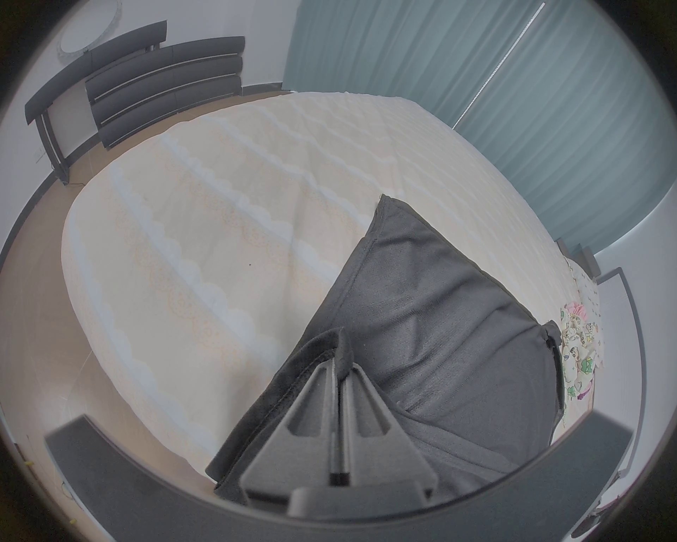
Q1. Need to know the nearer one: the spot at (365, 243) or the spot at (237, 249).
A1. Of the two, the spot at (365, 243) and the spot at (237, 249), the one nearest the camera is the spot at (237, 249).

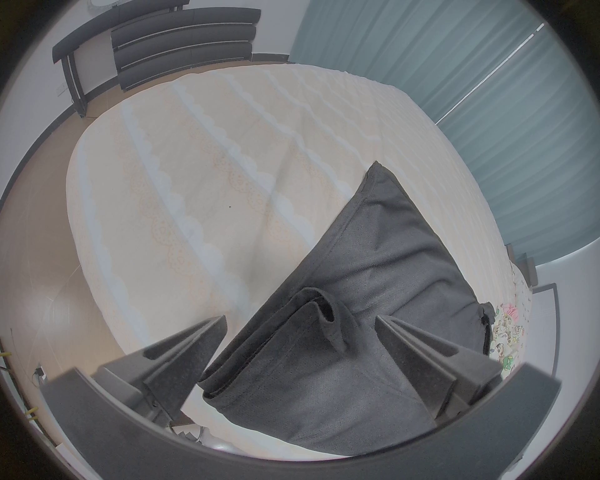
Q2. Need to know the nearer one: the spot at (377, 239) or the spot at (398, 345).
A2. Of the two, the spot at (377, 239) and the spot at (398, 345), the one nearest the camera is the spot at (398, 345).

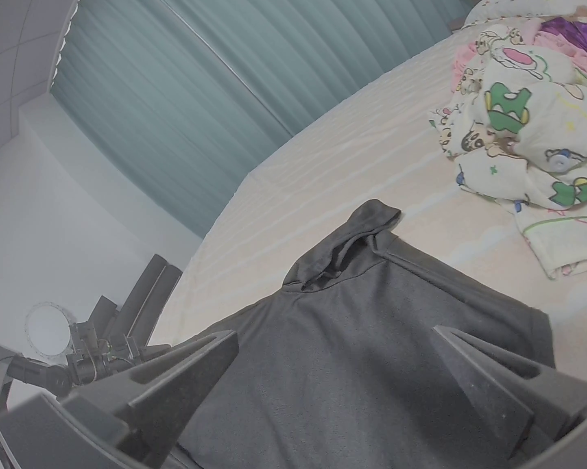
Q3. Need to know the nearer one: the spot at (411, 271) or the spot at (383, 101).
A3. Of the two, the spot at (411, 271) and the spot at (383, 101), the one nearest the camera is the spot at (411, 271).

